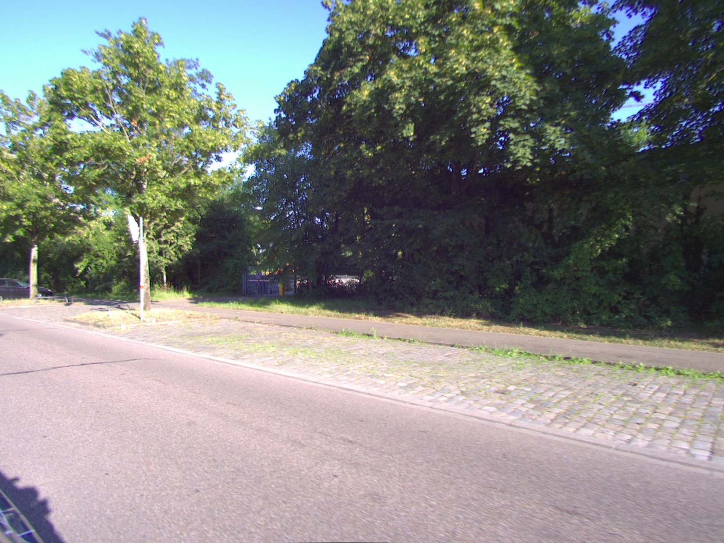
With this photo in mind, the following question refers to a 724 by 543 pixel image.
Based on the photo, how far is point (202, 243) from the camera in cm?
3304

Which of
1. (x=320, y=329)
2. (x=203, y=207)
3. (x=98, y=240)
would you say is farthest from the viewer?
(x=98, y=240)

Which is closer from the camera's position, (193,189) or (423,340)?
(423,340)

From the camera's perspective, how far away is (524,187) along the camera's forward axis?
56.8ft

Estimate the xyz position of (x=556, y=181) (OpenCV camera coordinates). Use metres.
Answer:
(7.06, -3.18, 16.64)

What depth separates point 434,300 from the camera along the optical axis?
16532mm

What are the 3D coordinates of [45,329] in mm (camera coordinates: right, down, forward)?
(-10317, 1834, 14385)

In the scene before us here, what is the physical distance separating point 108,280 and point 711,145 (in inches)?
1406

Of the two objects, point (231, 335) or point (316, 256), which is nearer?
point (231, 335)

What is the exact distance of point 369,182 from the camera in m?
15.2

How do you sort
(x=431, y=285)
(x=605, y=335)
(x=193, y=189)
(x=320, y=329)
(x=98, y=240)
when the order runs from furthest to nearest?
1. (x=98, y=240)
2. (x=193, y=189)
3. (x=431, y=285)
4. (x=320, y=329)
5. (x=605, y=335)

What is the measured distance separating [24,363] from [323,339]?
6.34m

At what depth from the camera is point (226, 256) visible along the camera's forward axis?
3577 cm

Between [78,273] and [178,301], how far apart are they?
12298 millimetres

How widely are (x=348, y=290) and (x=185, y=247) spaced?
12.4 metres

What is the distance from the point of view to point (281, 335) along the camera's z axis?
39.7 feet

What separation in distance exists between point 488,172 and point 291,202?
9648 mm

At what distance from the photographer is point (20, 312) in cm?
2104

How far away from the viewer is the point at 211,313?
1857cm

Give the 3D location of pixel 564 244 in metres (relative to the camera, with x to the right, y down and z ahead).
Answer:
(6.84, -0.91, 15.55)

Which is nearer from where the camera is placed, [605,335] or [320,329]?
[605,335]

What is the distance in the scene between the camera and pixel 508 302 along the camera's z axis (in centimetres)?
1527

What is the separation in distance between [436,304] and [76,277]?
33574 mm
